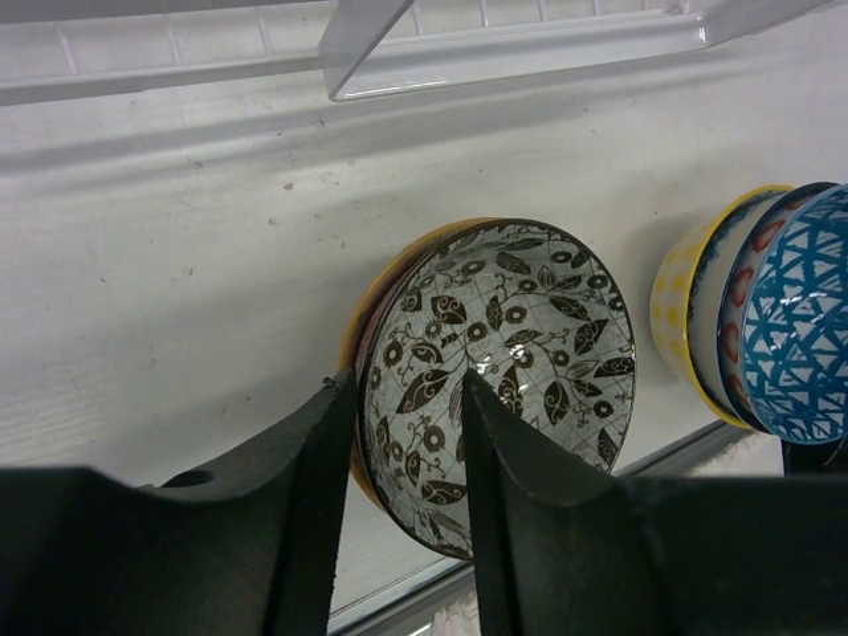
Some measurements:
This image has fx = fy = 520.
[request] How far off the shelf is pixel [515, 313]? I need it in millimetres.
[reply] 31 mm
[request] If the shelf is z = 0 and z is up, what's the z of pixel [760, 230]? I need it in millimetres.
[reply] 72 mm
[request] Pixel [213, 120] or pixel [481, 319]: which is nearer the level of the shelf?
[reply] pixel [213, 120]
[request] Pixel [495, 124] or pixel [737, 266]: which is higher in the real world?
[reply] pixel [737, 266]
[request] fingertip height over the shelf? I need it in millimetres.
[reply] 81 mm
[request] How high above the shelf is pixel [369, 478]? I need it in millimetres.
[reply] 68 mm
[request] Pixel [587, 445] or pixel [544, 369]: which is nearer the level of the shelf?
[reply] pixel [544, 369]
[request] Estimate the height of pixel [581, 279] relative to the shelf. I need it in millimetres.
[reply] 60 mm
